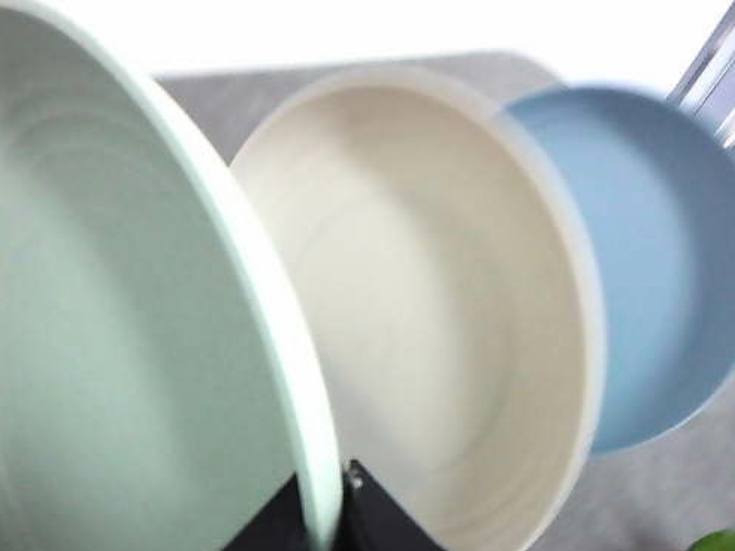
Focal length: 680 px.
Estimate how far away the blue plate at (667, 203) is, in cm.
35.2
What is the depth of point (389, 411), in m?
0.292
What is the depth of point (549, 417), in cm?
22.8
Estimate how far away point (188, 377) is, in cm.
16.4
